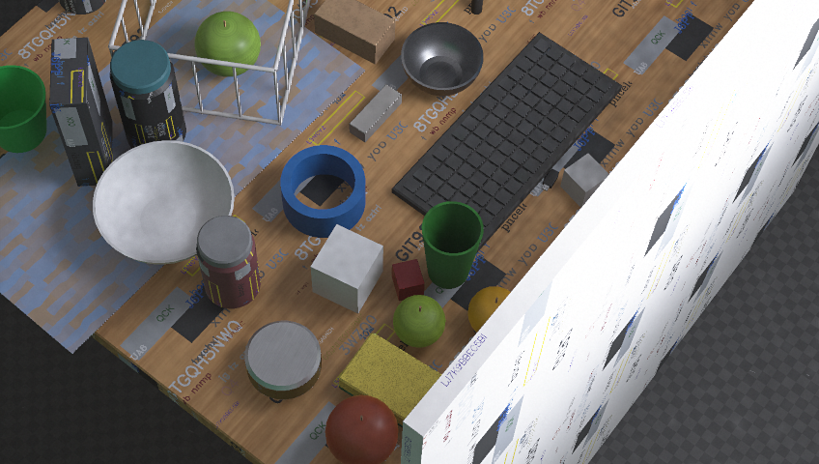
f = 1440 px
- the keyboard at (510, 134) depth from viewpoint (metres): 1.77
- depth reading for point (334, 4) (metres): 1.82
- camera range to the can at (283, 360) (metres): 1.60
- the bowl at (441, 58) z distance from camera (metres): 1.83
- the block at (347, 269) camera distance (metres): 1.62
